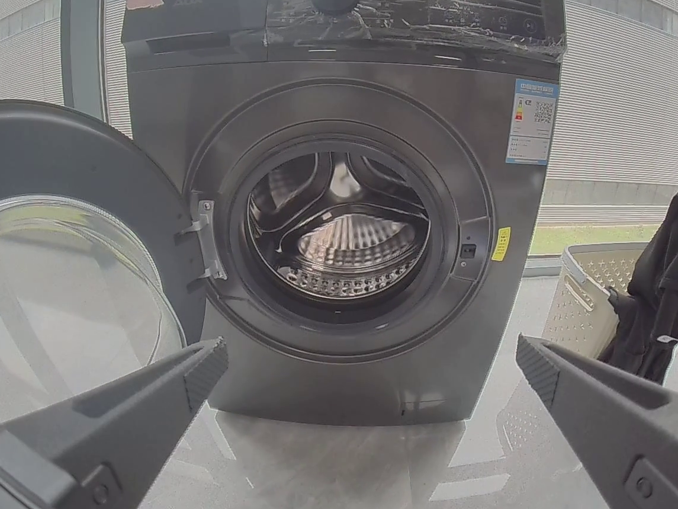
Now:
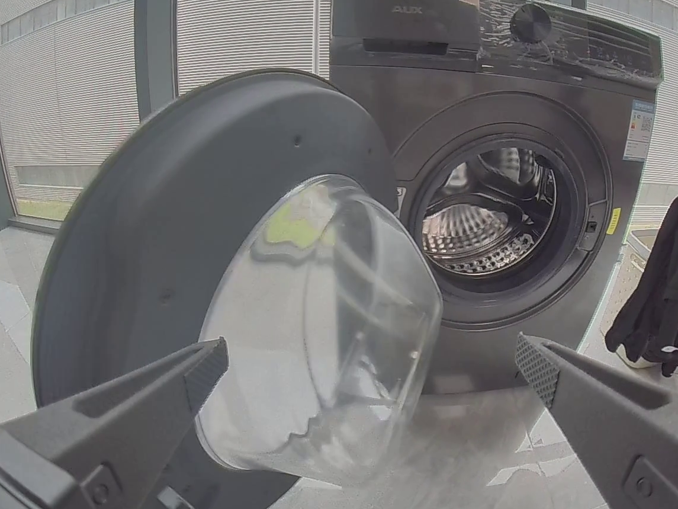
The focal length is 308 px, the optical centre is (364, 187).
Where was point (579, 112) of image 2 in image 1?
[425, 100]
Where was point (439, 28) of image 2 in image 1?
[222, 16]
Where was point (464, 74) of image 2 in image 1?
[255, 66]
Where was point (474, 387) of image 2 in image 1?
[357, 422]
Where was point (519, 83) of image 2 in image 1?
[327, 69]
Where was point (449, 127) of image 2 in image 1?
[247, 129]
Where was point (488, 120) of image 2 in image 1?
[294, 119]
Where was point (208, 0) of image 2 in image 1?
hidden
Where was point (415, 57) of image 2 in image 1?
[201, 53]
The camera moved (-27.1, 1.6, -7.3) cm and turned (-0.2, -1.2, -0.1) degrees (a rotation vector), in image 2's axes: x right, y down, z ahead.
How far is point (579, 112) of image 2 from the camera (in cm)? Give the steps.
Same point in image 1: (425, 100)
Lens distortion: too large to triangulate
Depth by eye ~ 43.5 cm
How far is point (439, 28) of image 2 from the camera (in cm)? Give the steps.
Same point in image 1: (222, 16)
Lens distortion: too large to triangulate
Depth by eye ~ 40.0 cm
